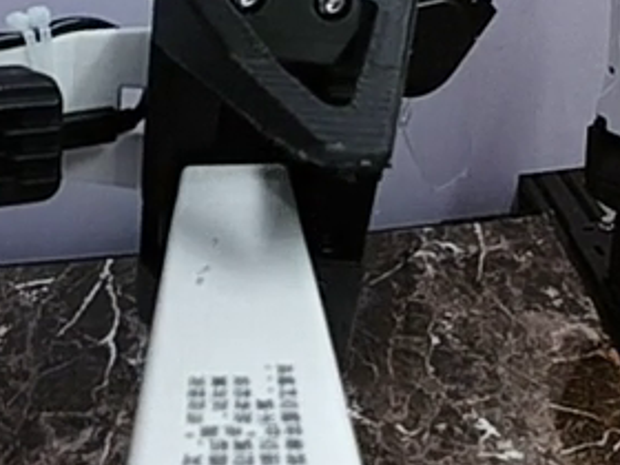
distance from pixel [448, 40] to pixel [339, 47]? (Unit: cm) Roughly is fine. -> 14cm
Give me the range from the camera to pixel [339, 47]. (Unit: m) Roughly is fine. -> 0.18m
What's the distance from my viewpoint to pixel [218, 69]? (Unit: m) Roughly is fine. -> 0.15m
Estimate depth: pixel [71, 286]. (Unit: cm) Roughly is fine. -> 67cm
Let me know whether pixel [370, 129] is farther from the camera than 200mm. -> no
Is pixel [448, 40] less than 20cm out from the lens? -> no
